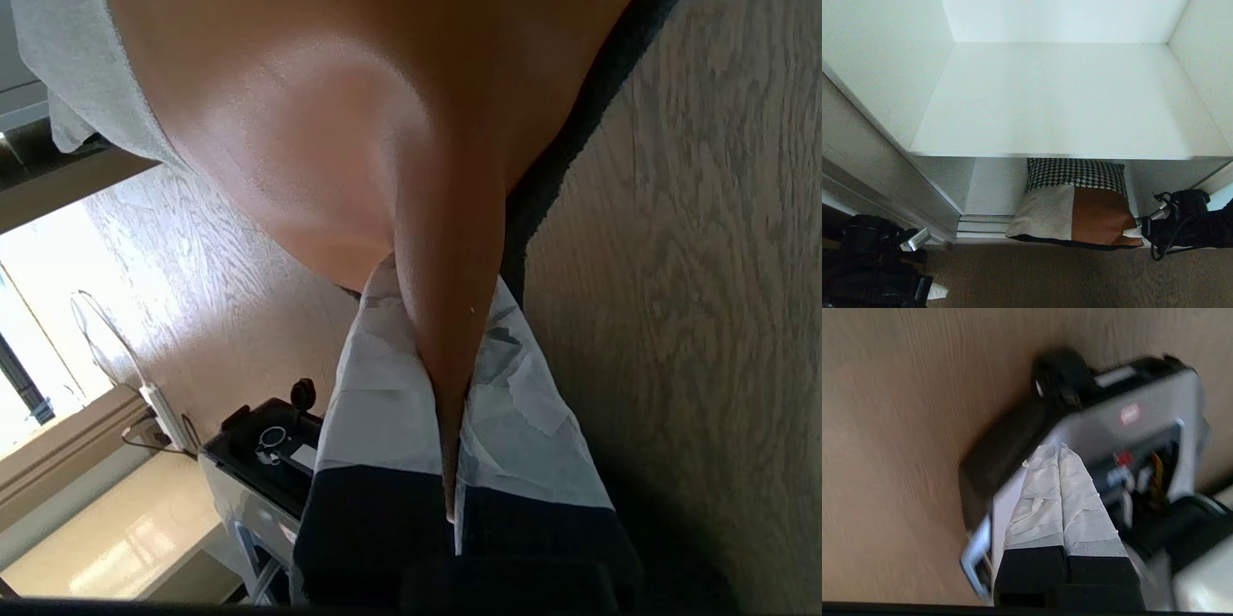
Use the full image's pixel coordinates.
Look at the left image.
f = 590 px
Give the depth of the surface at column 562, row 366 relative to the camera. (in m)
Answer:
0.545
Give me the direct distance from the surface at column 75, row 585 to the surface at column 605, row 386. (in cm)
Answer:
124.6
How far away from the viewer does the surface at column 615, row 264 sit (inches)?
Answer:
17.9
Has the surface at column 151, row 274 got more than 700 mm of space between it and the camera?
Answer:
yes
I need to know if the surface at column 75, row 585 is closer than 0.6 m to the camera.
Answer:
no
